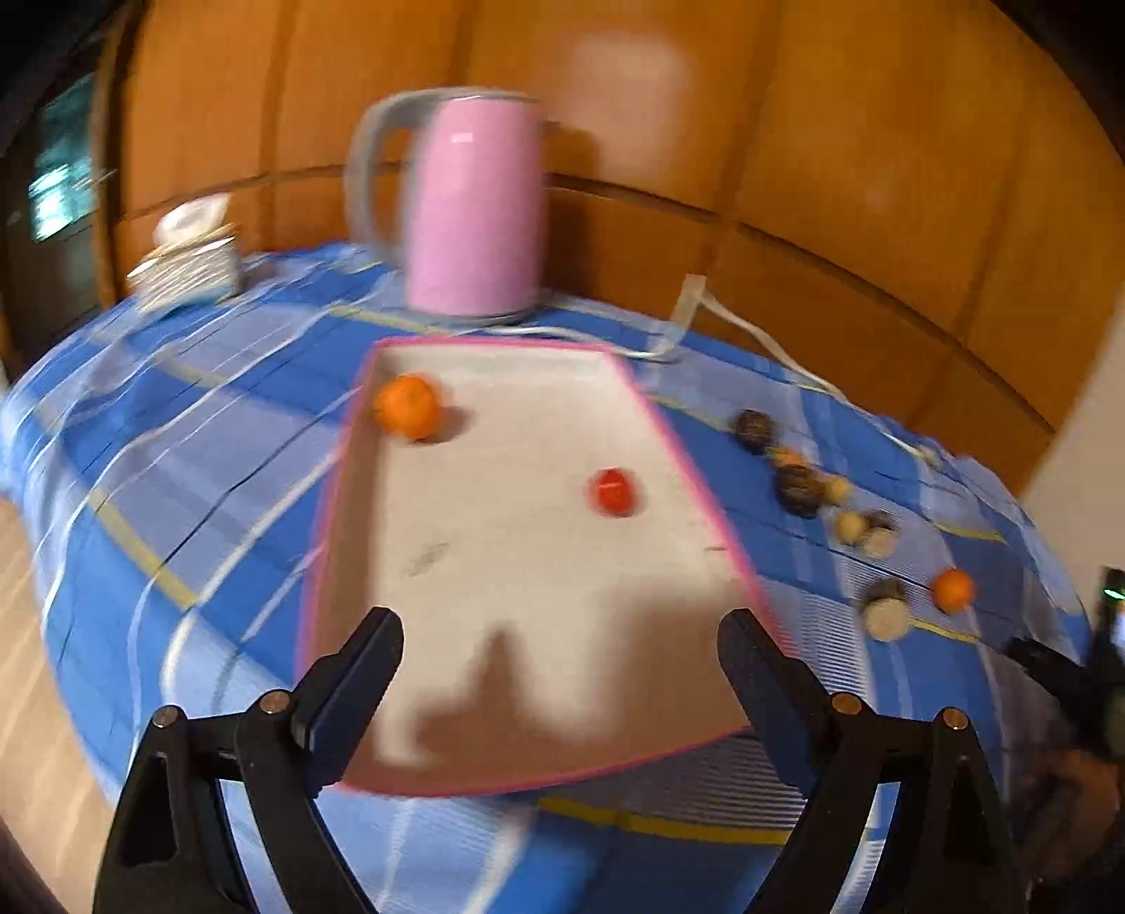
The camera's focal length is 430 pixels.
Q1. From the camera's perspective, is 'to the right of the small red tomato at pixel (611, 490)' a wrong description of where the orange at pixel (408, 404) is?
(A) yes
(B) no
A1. A

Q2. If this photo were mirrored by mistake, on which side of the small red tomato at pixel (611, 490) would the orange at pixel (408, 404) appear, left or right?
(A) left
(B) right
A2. B

